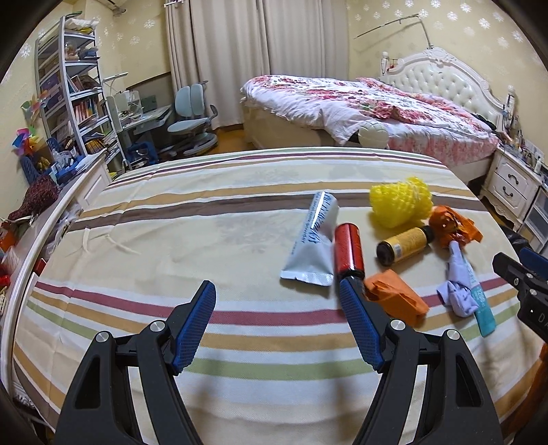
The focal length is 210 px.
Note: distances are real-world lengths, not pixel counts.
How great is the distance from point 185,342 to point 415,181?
238 mm

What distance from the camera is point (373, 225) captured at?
0.21 metres

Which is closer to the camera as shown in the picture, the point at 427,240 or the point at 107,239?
the point at 427,240

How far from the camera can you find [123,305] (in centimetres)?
15.3

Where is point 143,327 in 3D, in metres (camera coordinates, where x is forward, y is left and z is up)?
(0.139, 0.114, -0.082)

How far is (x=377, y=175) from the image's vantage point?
0.939 ft

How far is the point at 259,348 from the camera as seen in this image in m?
0.13

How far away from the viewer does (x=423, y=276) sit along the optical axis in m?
0.16

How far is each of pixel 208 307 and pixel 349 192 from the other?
22.0cm

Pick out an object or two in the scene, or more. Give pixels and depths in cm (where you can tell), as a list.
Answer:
- yellow bottle [405,244]: 15.9 cm
- red can [348,250]: 16.2 cm
- bookshelf [74,88]
- silver-white tube [313,242]: 17.1 cm
- striped tablecloth [204,218]: 23.8 cm
- lilac cloth [457,287]

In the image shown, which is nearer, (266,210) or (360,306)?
(360,306)

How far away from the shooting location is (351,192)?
257mm

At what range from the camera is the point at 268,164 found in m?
0.33

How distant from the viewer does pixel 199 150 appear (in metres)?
1.99

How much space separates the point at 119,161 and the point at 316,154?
1802 mm

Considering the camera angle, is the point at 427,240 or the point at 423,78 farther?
the point at 423,78

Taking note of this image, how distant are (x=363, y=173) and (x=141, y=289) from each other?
0.33 m

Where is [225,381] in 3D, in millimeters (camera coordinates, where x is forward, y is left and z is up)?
(111, 34, -101)
